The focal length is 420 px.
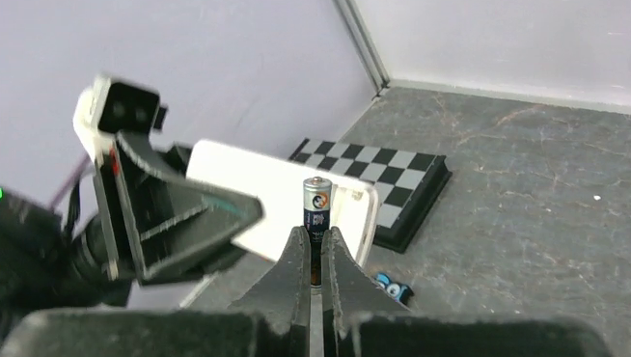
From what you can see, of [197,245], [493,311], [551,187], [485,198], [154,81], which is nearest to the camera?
[197,245]

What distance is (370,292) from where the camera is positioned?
0.286 ft

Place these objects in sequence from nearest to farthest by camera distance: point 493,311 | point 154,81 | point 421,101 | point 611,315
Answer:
1. point 611,315
2. point 493,311
3. point 154,81
4. point 421,101

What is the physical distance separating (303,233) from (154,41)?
2.069ft

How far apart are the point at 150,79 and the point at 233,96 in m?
0.145

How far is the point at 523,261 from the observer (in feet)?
1.596

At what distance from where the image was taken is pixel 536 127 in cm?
61.8

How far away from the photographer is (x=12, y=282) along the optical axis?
11.36 inches

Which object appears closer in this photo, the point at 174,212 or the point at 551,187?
the point at 174,212

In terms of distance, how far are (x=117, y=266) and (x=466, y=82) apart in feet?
2.280

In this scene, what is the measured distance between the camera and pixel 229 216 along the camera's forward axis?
9.22 inches

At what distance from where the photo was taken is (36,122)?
0.598 m

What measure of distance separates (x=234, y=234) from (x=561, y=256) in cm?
40.9

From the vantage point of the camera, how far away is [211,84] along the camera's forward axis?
737 mm

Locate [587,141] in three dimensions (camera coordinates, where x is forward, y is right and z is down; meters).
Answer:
(0.559, 0.370, -0.051)

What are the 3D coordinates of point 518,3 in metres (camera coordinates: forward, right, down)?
(0.594, 0.292, -0.251)

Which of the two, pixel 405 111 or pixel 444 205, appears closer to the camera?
pixel 444 205

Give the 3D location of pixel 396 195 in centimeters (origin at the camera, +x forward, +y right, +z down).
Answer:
(60.8, 11.8, 2.5)

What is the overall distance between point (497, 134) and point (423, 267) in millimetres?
256

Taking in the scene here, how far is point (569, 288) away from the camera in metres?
0.441

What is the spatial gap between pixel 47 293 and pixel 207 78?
0.496 meters

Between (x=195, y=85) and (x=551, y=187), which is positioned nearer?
(x=551, y=187)

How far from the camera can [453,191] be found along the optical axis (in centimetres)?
61.2
